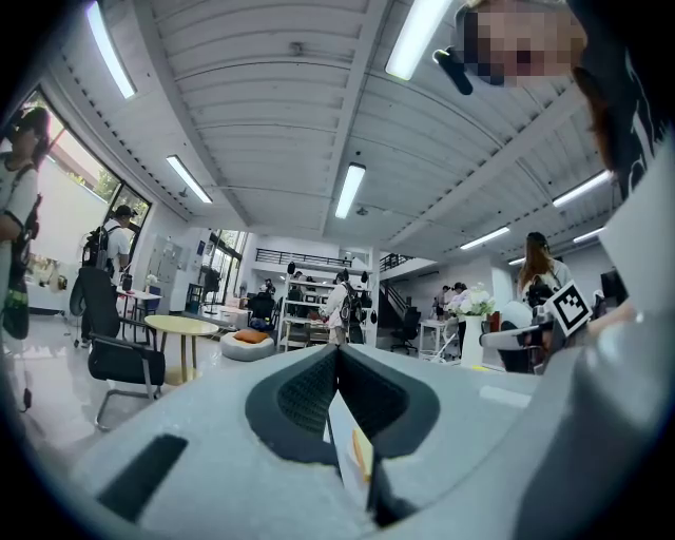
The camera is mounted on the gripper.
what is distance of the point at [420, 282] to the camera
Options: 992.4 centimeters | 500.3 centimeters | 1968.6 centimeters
500.3 centimeters
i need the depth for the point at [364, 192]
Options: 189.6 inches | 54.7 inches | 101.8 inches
101.8 inches
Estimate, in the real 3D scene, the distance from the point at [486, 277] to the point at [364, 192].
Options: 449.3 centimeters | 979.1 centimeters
449.3 centimeters
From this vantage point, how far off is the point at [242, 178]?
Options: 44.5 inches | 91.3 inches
91.3 inches
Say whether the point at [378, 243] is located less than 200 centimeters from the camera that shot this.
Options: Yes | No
No
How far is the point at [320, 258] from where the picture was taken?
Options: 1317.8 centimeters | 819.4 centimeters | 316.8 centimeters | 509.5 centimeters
509.5 centimeters
